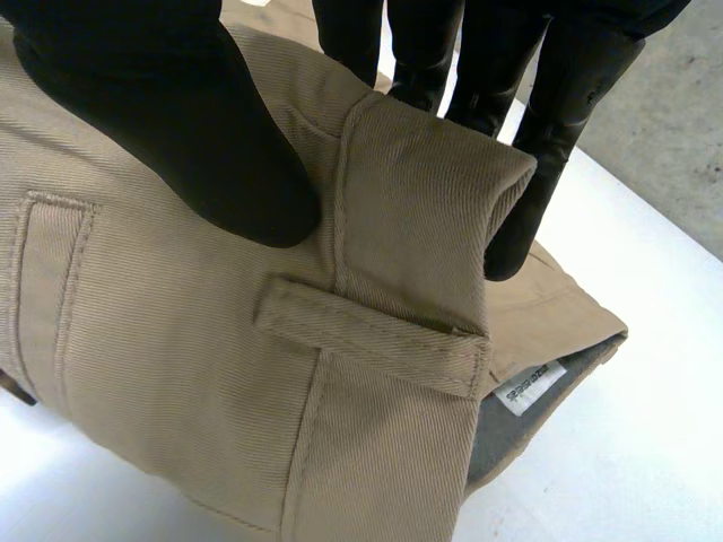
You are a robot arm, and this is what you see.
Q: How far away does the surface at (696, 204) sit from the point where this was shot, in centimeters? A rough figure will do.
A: The depth is 57 cm.
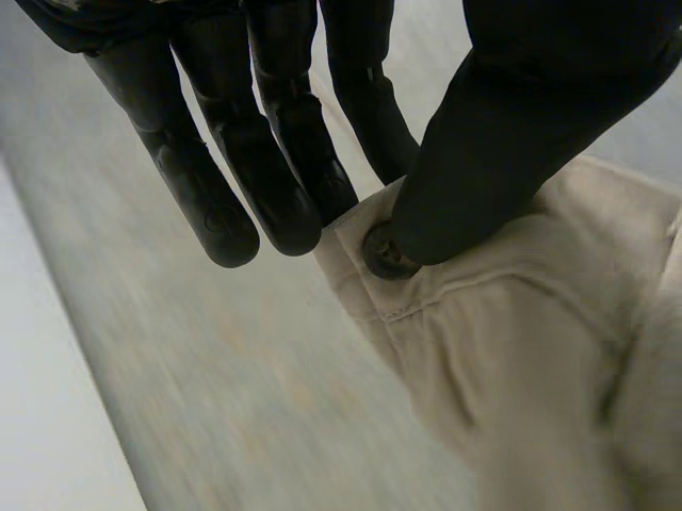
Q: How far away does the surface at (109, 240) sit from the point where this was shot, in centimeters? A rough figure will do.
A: The depth is 71 cm.
